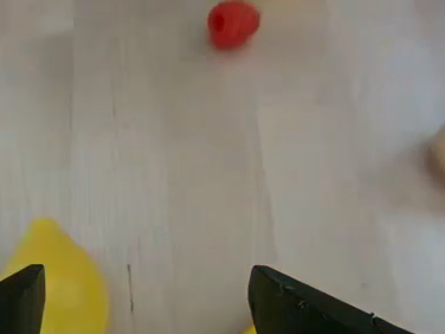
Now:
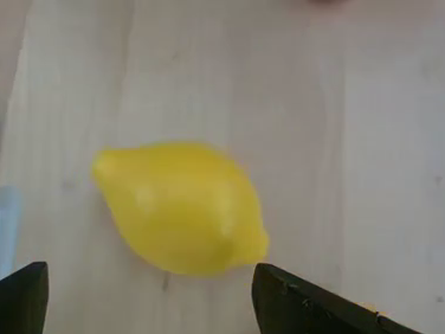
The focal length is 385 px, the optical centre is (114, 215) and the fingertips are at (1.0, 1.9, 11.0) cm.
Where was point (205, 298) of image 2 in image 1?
[169, 314]
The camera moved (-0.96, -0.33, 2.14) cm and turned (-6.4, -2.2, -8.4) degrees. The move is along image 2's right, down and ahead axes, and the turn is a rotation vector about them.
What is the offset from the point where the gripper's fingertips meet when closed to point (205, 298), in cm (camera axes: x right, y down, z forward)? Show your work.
Match in image 1: (169, 314)
Lens distortion: small
Without the rotation = (169, 314) rotated by (6.4, 2.2, 8.4) degrees = (171, 278)
Shift in x = 171 - 205 = -34 px
Pixels from centre = 171 - 114 = 57 px
Depth = (focal length * move right - pixels from centre * move ahead) / shift = (385 * (-0.96) - 57 * 2.14) / (-34) = (-369.6 - 121.98) / (-34) = -491.58 / (-34) = 14.5 cm
Right of the camera = (x - centre x) * depth / focal length = (205 - 114) * 14.5 / 385 = 3.4 cm
Down from the camera = (y - centre y) * depth / focal length = (298 - 215) * 14.5 / 385 = 3.1 cm
From the fingertips = (right, down, depth) - fingertips = (3.4, 3.1, 14.5) - (1.0, 1.9, 11.0) = (2.4, 1.2, 3.5) cm
Would the fingertips close on that exact spot? no
